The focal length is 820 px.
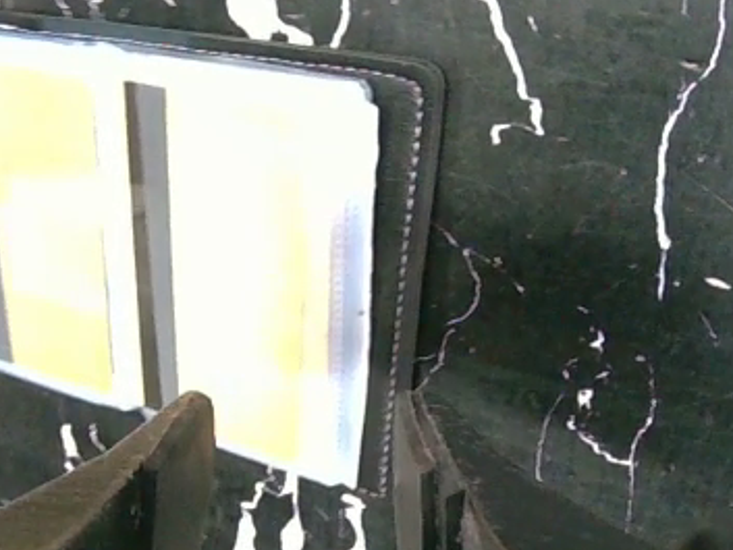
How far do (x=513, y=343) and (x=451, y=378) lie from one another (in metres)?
0.018

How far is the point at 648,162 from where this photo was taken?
0.151 meters

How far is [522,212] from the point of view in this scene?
164 mm

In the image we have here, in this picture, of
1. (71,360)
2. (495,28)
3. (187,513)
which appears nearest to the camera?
(187,513)

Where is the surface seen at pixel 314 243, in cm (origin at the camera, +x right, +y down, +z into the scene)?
(-1.1, -0.6, 17.2)

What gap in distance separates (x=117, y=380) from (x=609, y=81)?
0.467 feet

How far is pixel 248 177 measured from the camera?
0.571ft

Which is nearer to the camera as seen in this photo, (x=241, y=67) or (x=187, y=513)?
(x=187, y=513)

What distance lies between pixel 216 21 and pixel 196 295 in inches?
2.42

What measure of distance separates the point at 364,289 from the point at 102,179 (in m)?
0.069

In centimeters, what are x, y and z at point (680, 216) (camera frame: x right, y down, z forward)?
(5.7, -1.1, 15.1)

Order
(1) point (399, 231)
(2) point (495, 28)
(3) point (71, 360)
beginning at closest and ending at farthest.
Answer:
(2) point (495, 28) → (1) point (399, 231) → (3) point (71, 360)

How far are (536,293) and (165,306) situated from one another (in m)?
0.089

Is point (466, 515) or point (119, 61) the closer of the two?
point (466, 515)

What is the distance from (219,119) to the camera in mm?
173

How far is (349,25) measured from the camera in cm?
16.6

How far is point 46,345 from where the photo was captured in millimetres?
222

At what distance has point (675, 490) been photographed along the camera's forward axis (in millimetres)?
170

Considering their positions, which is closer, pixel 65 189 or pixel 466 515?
pixel 466 515

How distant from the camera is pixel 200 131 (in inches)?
6.93

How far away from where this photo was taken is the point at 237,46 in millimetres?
178

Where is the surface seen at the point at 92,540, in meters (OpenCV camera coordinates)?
(-0.027, 0.026, 0.079)

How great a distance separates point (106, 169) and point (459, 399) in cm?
9.8
